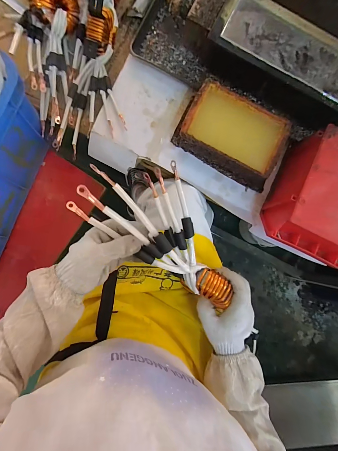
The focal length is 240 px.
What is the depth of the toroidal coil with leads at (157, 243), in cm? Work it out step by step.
Opposite edges: (77, 186), (233, 295)
Physical size ~ 28.2 cm
Size in pixels = sqrt((233 - 77)**2 + (295 - 186)**2) = 190 px
Distance = focal length * physical size / size in pixels = 240 * 28.2 / 190 = 35.6 cm
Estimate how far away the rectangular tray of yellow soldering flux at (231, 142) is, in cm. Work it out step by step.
Opposite edges: (185, 108), (280, 158)
Physical size ~ 22.5 cm
Size in pixels = sqrt((280 - 185)**2 + (158 - 108)**2) = 107 px
Distance = focal length * physical size / size in pixels = 240 * 22.5 / 107 = 50.5 cm
